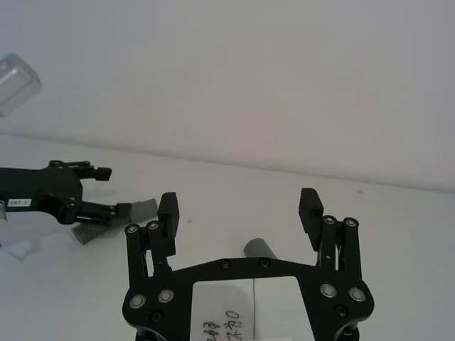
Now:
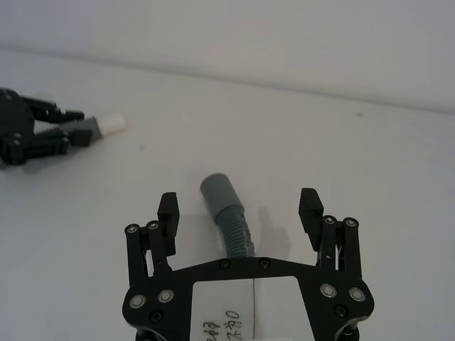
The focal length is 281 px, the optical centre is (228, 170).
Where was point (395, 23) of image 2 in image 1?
[385, 119]
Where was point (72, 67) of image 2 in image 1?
[124, 146]
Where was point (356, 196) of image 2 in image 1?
[371, 254]
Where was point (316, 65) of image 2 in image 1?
[326, 148]
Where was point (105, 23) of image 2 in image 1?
[160, 114]
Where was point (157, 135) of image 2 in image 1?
[200, 202]
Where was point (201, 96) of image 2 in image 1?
[233, 171]
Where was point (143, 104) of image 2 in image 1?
[186, 176]
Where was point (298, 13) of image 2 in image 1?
[311, 111]
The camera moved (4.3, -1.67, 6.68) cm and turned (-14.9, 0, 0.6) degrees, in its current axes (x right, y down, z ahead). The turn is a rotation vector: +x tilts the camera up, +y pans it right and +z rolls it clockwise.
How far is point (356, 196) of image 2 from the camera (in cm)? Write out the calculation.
Same point in image 1: (371, 254)
Lens distortion: small
Corrected for the turn = (371, 254) rotated by (14.9, 0, -0.6) degrees = (366, 177)
Parallax in y = 177 - 196 = -19 px
Pixels from centre = 177 - 170 = 7 px
Depth = (focal length * move down - pixels from centre * move ahead) / parallax = (281 * (-1.67) - 7 * 6.68) / (-19) = (-469.27 - 46.76) / (-19) = -516.03 / (-19) = 27.2 cm
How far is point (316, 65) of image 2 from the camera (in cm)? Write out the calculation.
Same point in image 1: (326, 148)
Lens distortion: small
Corrected for the turn = (326, 148) rotated by (14.9, 0, -0.6) degrees = (331, 70)
Parallax in x = 331 - 316 = 15 px
Pixels from centre = 331 - 228 = 103 px
Depth = (focal length * move right - pixels from centre * move ahead) / parallax = (281 * 4.3 - 103 * 6.68) / 15 = (1208.3 - 688.04) / 15 = 520.26 / 15 = 34.7 cm
